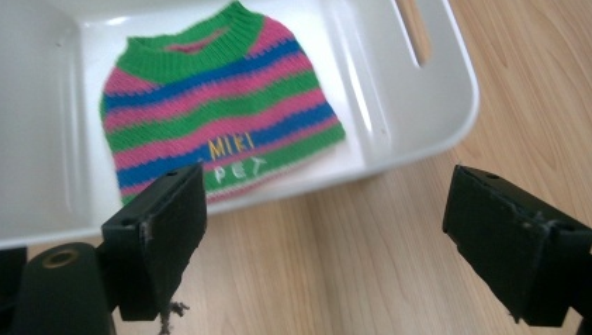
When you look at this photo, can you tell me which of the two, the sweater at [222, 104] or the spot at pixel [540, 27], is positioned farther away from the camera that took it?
Looks like the spot at pixel [540, 27].
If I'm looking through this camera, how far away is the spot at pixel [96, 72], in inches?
The depth is 9.7 in.
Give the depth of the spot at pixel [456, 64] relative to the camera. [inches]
Roughly 7.0 in from the viewpoint.
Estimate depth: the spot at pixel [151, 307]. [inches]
Maybe 2.7 in.
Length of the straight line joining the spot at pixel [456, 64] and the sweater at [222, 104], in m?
Around 0.159 m, point to point.
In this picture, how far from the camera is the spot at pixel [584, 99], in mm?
Roughly 277 mm from the viewpoint.
